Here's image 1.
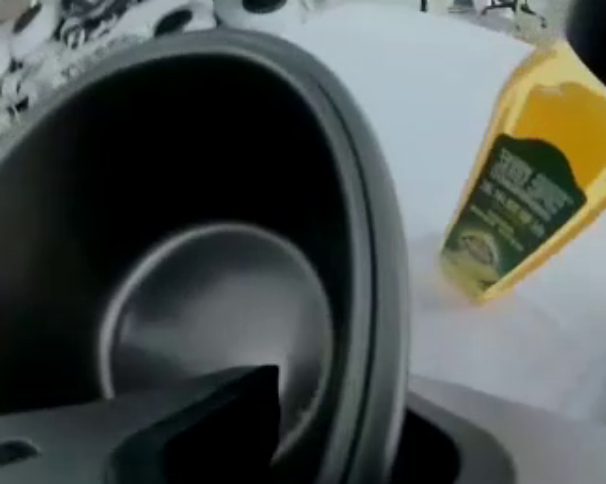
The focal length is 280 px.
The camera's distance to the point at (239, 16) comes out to 915 millimeters.
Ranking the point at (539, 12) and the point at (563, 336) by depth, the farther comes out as the point at (539, 12).
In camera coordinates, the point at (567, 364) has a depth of 161 millimeters.
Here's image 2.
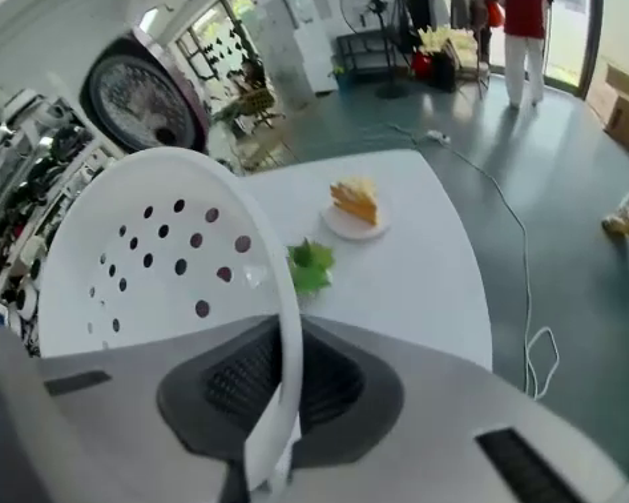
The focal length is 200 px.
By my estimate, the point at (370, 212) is 357 millimeters from the camera.
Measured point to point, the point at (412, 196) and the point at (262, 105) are 3497 millimeters apart.
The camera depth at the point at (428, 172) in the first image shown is 248 millimeters.
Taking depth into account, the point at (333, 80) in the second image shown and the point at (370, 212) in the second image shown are 3169 millimeters apart.
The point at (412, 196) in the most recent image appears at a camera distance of 388 millimeters.
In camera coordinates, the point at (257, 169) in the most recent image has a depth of 2317 millimeters.
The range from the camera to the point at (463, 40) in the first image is 307 millimeters.
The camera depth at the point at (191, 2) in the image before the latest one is 894 millimeters.
